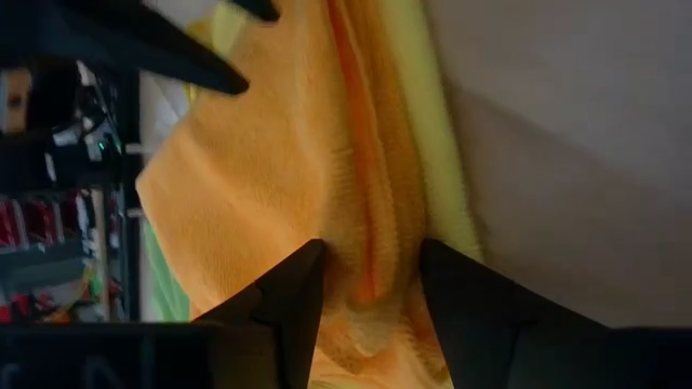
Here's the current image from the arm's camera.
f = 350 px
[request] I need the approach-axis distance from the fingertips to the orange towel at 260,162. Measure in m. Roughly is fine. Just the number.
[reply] 0.06
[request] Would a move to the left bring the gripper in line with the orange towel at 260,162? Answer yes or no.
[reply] Yes
